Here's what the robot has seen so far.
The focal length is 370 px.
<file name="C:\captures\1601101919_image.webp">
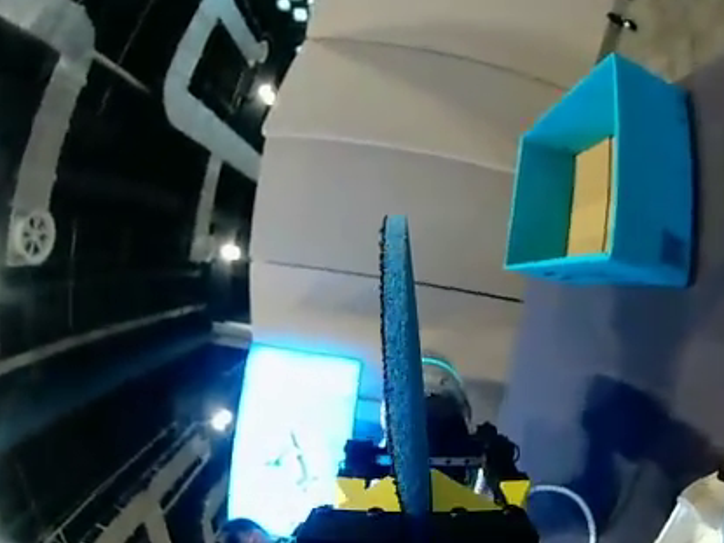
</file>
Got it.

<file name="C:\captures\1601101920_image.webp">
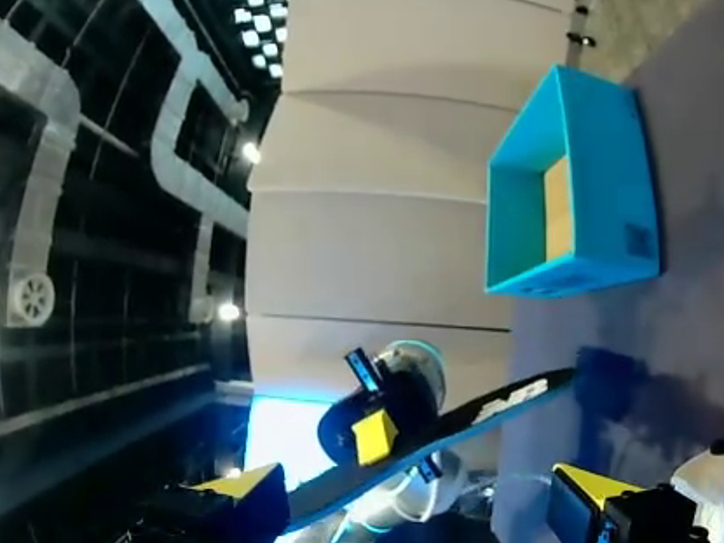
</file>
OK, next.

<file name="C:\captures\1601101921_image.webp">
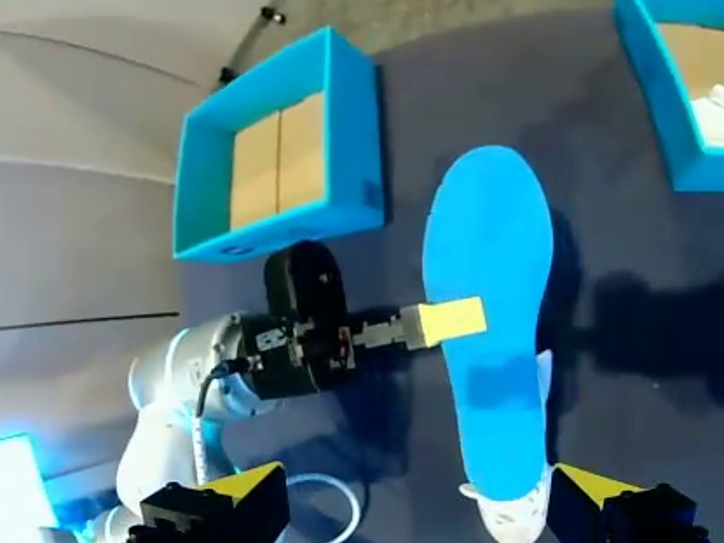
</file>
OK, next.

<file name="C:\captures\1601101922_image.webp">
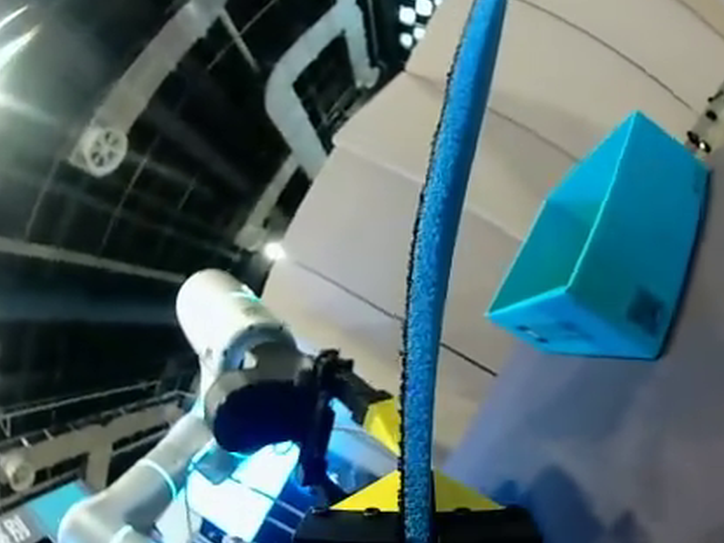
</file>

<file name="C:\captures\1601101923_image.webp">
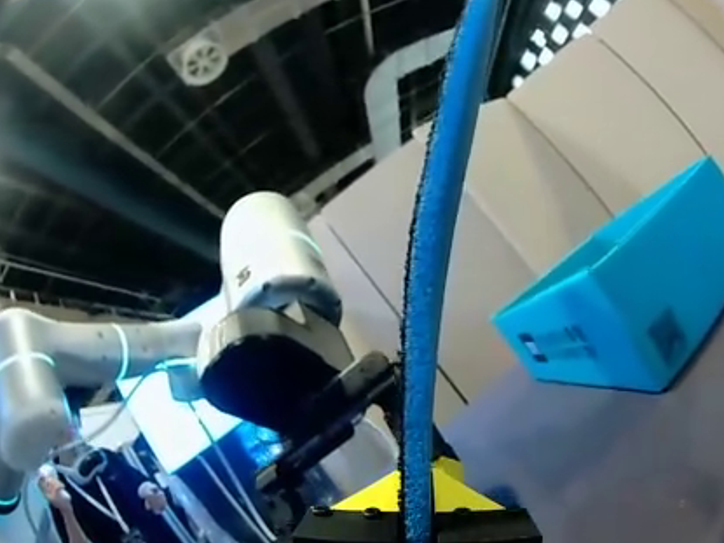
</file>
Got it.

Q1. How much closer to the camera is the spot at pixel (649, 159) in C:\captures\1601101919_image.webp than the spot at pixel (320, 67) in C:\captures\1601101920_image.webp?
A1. 1.74m

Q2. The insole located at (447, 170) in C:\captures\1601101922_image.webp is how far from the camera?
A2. Approximately 0.07m

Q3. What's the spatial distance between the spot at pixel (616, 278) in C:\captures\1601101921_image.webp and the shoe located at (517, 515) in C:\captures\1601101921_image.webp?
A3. Approximately 0.32m

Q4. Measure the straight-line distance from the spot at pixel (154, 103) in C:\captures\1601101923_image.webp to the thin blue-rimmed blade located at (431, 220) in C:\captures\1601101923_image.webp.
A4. Approximately 4.67m

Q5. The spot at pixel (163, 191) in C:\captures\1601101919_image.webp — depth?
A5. Approximately 4.47m

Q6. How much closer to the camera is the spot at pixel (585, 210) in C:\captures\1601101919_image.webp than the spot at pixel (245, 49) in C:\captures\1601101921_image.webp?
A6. 1.49m

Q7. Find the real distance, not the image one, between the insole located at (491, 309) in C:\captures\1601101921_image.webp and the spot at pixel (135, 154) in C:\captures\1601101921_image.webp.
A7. Approximately 1.88m

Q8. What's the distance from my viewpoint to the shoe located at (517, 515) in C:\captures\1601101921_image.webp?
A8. Approximately 0.33m

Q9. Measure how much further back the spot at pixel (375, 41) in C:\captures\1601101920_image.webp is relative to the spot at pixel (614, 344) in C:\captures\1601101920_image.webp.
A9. Approximately 1.51m

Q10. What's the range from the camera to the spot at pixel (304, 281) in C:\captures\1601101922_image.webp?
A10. Approximately 2.06m

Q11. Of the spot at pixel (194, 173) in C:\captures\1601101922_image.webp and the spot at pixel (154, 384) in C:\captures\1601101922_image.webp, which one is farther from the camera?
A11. The spot at pixel (154, 384) in C:\captures\1601101922_image.webp

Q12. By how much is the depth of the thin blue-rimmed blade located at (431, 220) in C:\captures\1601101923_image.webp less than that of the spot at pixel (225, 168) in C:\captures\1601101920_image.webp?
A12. 5.55m

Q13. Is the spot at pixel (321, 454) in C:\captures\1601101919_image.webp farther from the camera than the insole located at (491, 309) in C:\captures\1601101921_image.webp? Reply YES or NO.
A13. YES

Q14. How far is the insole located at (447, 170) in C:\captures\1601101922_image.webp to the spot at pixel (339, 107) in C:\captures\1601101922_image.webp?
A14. Approximately 6.29m

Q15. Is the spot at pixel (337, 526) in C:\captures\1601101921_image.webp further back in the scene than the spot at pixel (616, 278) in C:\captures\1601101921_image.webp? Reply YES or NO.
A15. YES

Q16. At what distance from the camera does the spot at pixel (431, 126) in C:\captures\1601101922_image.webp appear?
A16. Approximately 1.98m

